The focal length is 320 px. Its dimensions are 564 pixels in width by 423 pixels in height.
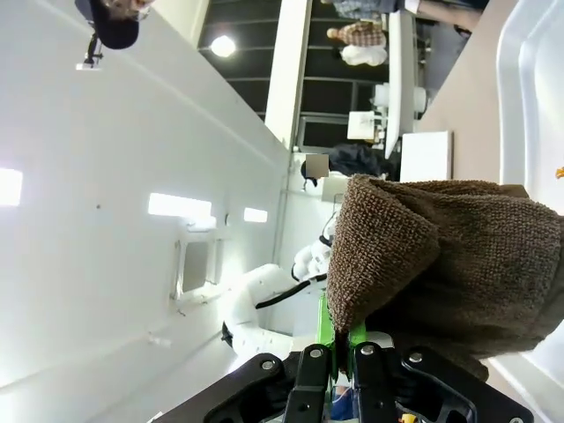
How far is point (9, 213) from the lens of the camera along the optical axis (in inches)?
48.01

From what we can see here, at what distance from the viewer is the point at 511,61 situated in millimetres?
261

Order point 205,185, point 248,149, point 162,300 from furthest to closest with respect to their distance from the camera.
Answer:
point 248,149 → point 205,185 → point 162,300

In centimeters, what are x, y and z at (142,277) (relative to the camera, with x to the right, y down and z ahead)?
(-107.0, 44.4, 237.9)

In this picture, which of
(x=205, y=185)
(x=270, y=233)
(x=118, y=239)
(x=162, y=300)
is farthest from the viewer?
(x=270, y=233)

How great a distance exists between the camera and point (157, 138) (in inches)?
94.77

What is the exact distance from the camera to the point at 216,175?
11.331 ft

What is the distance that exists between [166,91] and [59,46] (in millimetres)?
1133

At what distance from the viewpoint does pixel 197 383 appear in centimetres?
323.4

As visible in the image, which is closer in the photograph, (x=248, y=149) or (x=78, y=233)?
(x=78, y=233)

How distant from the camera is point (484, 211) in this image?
0.10 metres

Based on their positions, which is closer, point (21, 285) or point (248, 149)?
point (21, 285)

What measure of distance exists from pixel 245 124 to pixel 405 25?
109.49 inches

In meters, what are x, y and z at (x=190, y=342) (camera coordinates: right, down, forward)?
(-0.909, 1.276, 3.146)

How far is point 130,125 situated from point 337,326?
2.36 meters

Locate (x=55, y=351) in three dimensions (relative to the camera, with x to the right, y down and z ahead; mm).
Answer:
(-1342, 789, 1513)

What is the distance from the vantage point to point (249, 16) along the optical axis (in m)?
5.28

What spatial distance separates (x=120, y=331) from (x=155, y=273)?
0.59 meters

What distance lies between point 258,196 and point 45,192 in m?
3.50

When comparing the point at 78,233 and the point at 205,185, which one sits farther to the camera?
the point at 205,185

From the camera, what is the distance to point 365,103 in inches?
226.84

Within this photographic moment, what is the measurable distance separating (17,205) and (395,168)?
91.96 inches

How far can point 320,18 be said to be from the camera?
5452 millimetres
